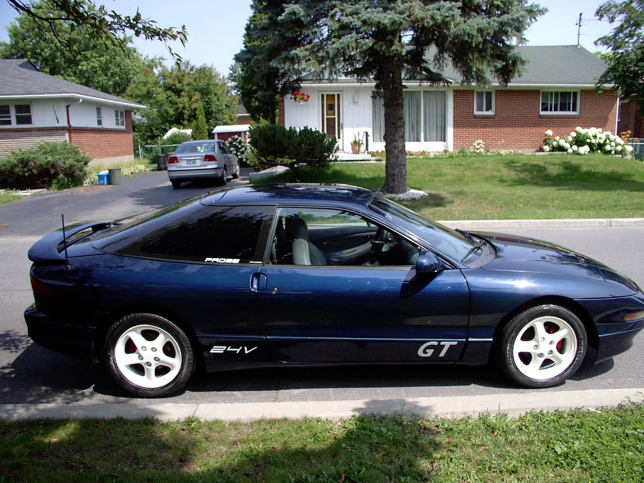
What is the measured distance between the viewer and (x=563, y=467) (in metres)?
2.98

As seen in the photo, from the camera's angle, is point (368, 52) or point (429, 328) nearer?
point (429, 328)

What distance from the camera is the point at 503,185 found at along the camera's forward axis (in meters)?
16.6

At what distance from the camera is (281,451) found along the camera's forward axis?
3172mm

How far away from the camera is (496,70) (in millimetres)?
13500

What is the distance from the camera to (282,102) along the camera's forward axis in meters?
22.5

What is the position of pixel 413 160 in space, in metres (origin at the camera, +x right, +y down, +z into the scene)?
(3.33, -2.95, 20.34)

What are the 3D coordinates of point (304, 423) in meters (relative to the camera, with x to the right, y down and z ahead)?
(-0.11, 1.13, 3.48)

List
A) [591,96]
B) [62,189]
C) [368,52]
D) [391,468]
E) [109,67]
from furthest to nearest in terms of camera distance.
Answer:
[109,67], [591,96], [62,189], [368,52], [391,468]

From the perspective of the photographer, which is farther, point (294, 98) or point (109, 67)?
point (109, 67)

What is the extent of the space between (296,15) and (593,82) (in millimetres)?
16988

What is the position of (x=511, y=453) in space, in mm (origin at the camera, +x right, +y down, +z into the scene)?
(1049, 1173, 3105)

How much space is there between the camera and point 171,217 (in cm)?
437

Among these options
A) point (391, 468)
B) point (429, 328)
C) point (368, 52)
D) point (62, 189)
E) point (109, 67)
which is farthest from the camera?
point (109, 67)

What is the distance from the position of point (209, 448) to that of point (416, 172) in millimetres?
15642

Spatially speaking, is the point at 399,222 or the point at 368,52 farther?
the point at 368,52

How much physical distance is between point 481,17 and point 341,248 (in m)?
9.08

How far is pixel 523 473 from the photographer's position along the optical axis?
115 inches

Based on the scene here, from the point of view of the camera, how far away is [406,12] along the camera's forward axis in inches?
454

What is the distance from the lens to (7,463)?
311cm

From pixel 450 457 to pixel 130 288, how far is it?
2.42 metres

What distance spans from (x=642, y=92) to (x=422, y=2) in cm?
827

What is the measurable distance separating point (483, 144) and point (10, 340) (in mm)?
22018
